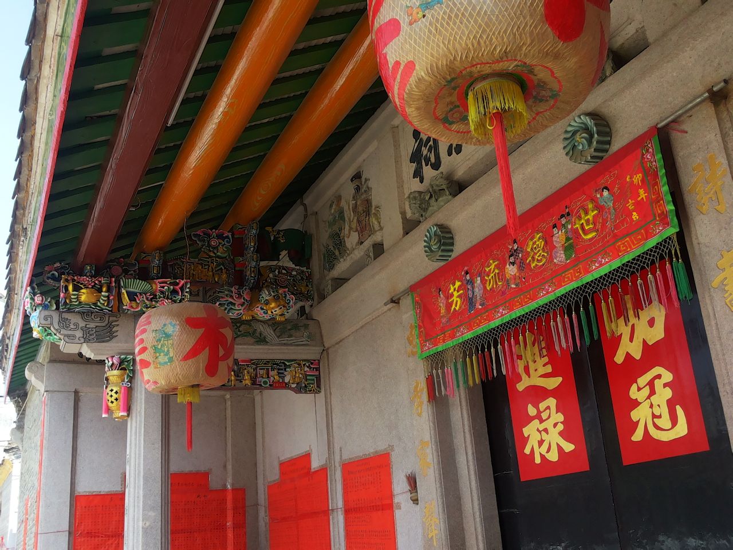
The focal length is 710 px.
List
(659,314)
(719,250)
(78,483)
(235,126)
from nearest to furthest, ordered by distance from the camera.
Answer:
1. (719,250)
2. (659,314)
3. (235,126)
4. (78,483)

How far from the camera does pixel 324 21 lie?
4.48 m

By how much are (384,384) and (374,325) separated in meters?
0.50

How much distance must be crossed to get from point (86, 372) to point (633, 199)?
6.98 meters

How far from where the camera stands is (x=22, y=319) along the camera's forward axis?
684cm

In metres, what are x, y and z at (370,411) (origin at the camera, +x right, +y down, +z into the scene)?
(0.03, 1.10, 5.73)

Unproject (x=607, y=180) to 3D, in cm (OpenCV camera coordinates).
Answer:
(112, -44, 330)

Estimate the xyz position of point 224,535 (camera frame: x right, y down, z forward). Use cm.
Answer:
(-165, 302, 826)

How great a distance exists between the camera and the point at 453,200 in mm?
4586

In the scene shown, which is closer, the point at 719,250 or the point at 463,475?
the point at 719,250

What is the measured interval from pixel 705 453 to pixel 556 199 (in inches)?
54.6

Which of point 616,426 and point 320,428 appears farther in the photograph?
point 320,428

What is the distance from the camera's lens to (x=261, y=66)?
13.3ft

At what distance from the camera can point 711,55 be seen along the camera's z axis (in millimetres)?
2898

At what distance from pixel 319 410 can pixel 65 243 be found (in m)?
2.69

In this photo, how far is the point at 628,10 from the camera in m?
3.40

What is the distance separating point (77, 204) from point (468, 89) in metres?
4.15

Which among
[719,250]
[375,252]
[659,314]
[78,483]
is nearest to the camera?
[719,250]

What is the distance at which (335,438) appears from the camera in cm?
633

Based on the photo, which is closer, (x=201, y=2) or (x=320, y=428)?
(x=201, y=2)

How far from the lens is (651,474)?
357 cm

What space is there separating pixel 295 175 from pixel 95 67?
7.62ft

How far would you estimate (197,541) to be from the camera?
8180mm
